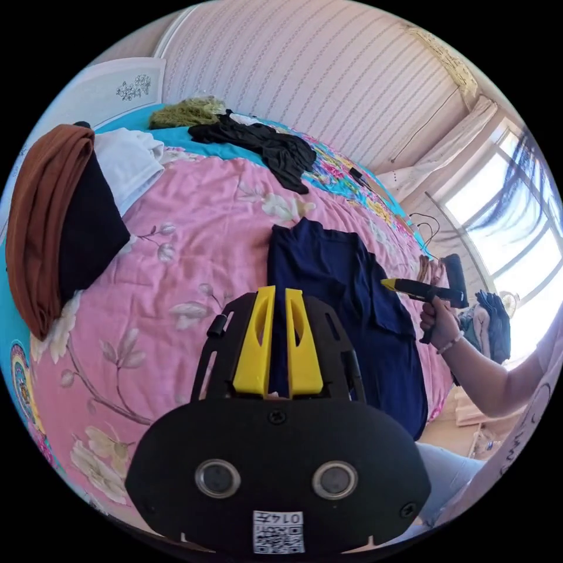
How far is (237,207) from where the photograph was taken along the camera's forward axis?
308mm

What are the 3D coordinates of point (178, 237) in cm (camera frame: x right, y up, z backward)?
(-17.1, 8.0, -23.0)

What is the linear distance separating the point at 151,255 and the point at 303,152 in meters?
0.772

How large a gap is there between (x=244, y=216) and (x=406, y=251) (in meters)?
0.761

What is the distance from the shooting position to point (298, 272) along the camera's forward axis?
11.69 inches

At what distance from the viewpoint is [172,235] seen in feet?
0.741

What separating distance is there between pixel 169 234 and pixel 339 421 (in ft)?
1.000

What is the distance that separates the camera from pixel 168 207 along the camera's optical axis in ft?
0.781

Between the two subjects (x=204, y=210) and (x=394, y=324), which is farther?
(x=394, y=324)

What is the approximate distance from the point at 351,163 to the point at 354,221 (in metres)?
1.163

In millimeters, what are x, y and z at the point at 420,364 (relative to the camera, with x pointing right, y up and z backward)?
(386, -218, -338)

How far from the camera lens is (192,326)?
0.608 feet

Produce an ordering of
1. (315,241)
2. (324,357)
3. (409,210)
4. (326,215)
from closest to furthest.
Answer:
(324,357) → (315,241) → (326,215) → (409,210)

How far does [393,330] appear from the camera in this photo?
34.9cm

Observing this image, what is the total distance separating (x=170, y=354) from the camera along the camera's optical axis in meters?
0.159

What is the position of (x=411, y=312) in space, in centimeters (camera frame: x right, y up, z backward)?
(41.8, -8.4, -44.0)

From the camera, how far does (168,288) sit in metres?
0.194

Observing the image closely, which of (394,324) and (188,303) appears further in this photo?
(394,324)

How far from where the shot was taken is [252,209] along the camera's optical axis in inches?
12.83

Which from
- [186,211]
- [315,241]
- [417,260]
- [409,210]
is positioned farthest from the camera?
[409,210]

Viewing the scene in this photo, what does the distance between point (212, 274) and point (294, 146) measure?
721 millimetres

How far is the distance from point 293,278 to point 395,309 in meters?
0.314

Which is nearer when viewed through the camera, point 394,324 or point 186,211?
point 186,211
